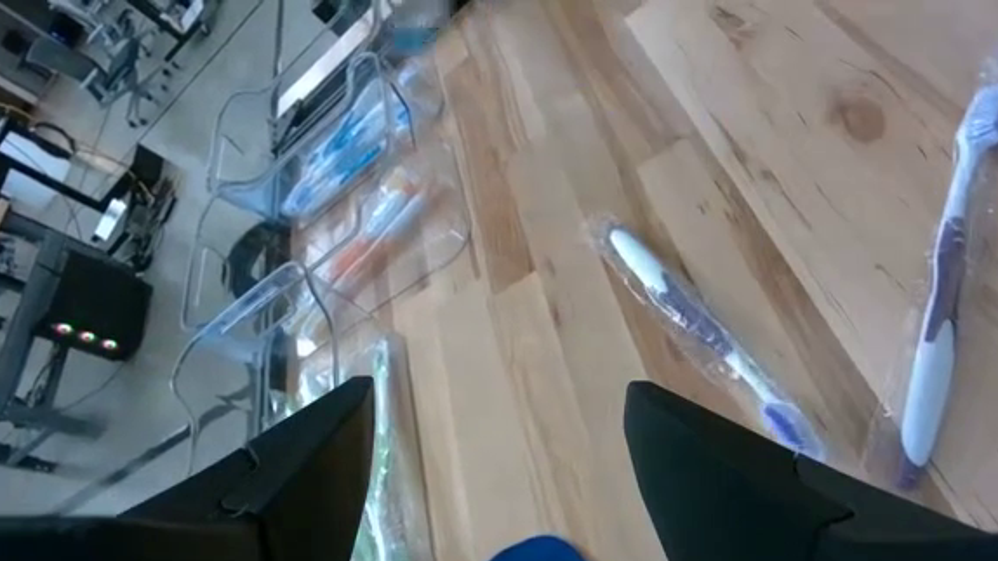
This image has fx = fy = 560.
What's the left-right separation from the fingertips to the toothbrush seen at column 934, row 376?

Maybe 19.0 cm to the right.

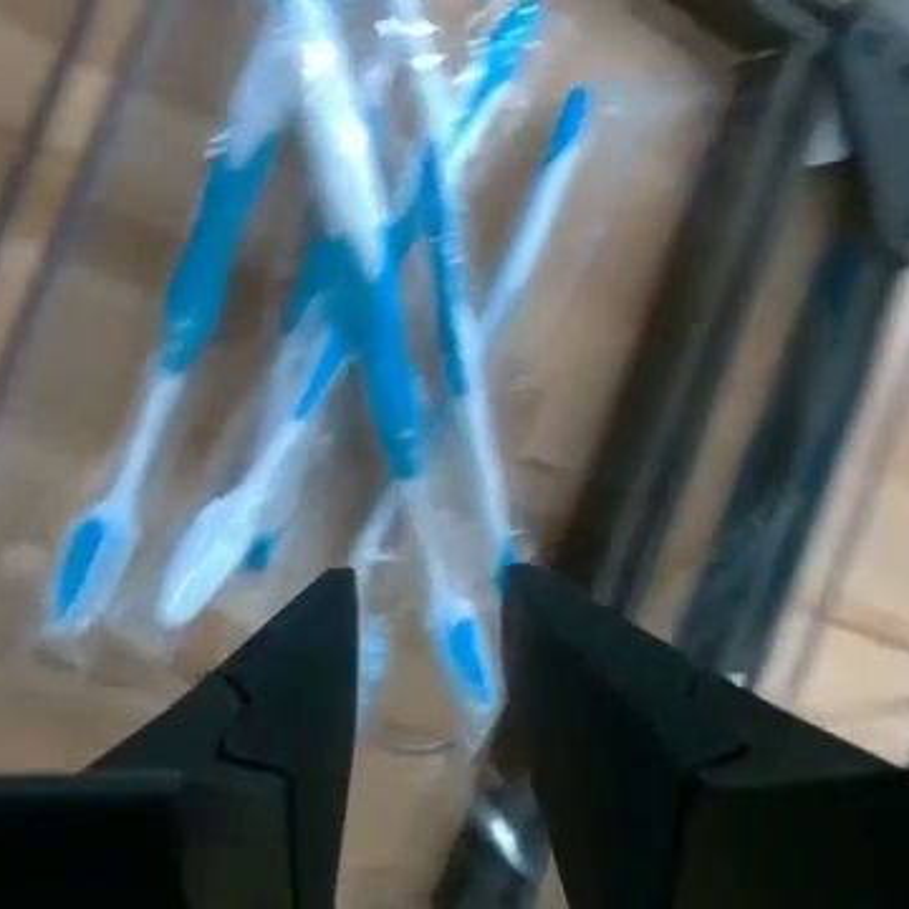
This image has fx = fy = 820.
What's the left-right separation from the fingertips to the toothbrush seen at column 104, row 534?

Maybe 6.9 cm to the left.

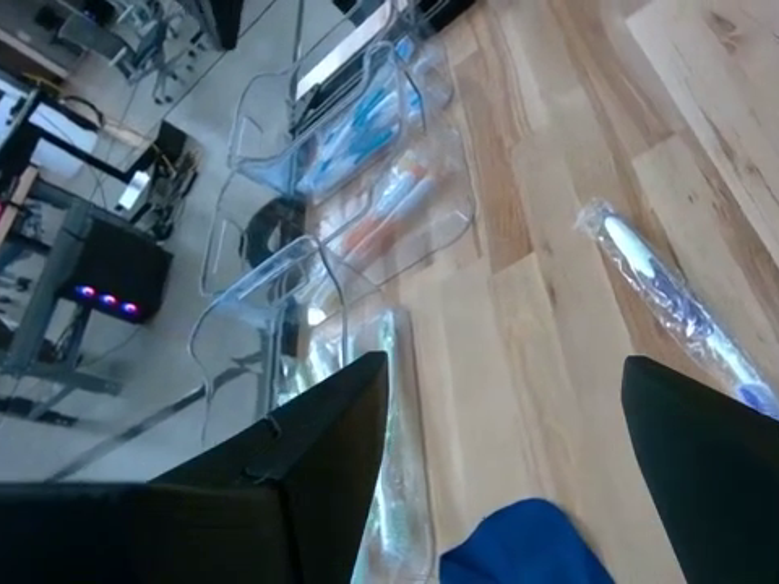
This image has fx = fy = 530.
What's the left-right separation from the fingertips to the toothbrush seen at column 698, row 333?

Maybe 12.3 cm to the right.

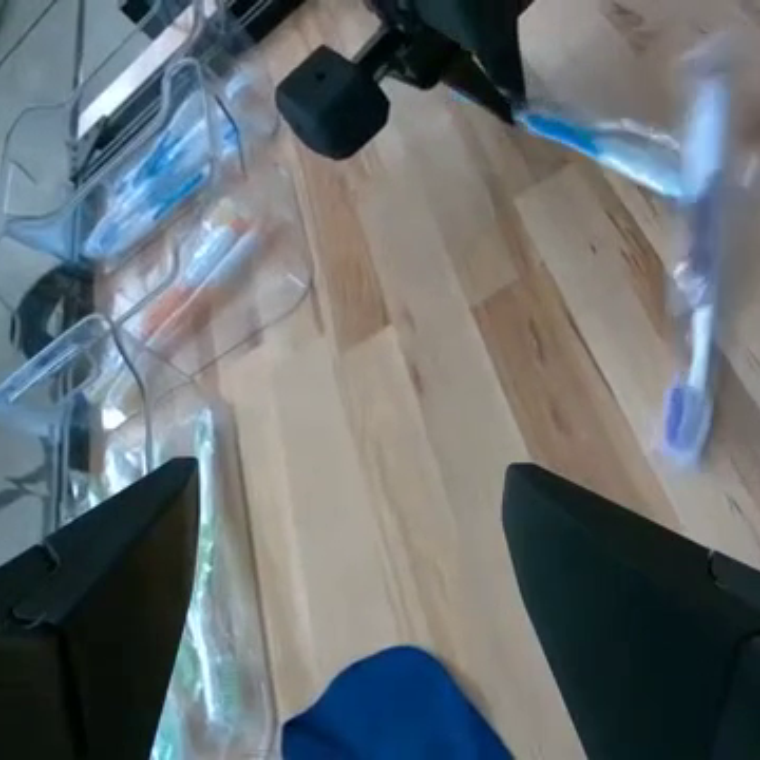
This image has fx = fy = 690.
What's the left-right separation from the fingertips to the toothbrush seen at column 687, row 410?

Maybe 14.9 cm to the right.

